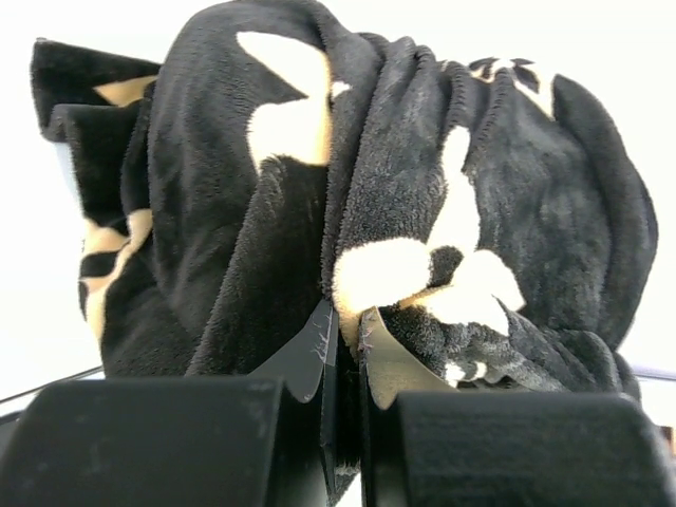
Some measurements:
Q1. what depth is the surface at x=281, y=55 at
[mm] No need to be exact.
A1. 174 millimeters.

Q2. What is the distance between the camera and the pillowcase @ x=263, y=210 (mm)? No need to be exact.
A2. 150 millimeters.

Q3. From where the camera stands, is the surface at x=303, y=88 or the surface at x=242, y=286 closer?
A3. The surface at x=242, y=286.

